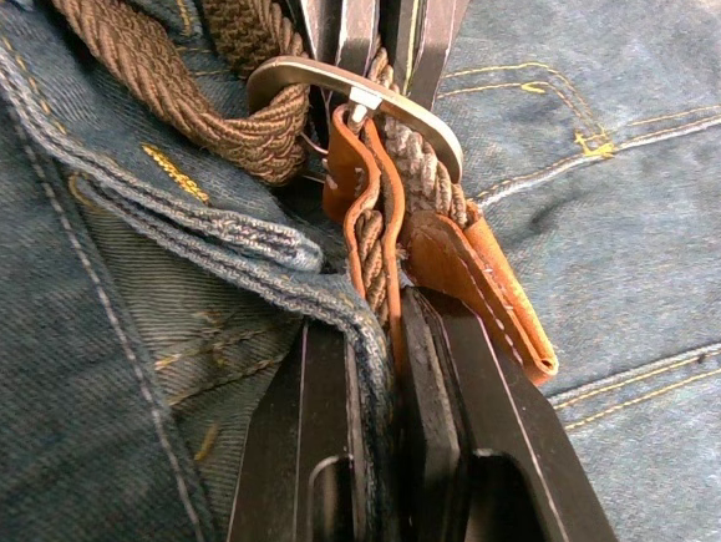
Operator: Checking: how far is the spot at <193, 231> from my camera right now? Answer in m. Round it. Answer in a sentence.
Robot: The depth of the spot at <193, 231> is 0.08 m.
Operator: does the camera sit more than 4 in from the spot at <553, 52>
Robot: Yes.
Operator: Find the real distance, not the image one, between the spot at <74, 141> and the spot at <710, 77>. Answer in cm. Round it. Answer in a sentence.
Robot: From the spot at <74, 141> to the spot at <710, 77> it is 25 cm.
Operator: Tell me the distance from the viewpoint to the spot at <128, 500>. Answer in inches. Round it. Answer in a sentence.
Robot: In this image, the depth of the spot at <128, 500> is roughly 3 in.
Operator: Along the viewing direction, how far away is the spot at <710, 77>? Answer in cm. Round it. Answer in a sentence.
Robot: The spot at <710, 77> appears at a camera distance of 21 cm.
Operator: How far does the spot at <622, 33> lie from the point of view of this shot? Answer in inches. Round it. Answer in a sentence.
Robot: The spot at <622, 33> is at a depth of 8 in.
